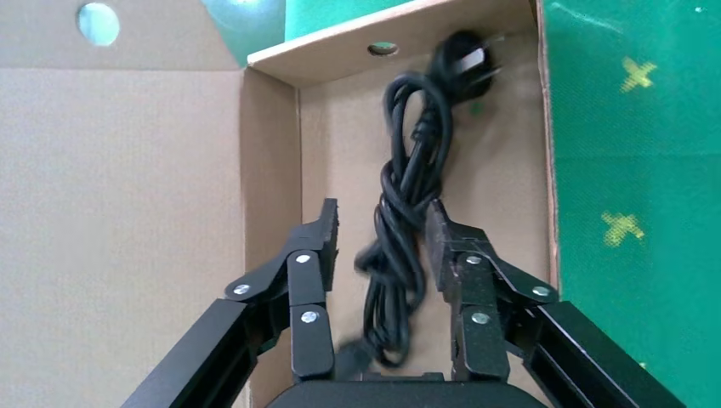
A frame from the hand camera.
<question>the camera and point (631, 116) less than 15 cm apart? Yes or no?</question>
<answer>No</answer>
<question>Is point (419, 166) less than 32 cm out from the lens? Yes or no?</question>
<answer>Yes</answer>
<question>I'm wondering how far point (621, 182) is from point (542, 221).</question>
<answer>The vector from point (542, 221) to point (621, 182) has a length of 4.4 cm.</answer>
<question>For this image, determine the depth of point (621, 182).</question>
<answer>The distance from the camera to point (621, 182) is 19.4 cm.</answer>
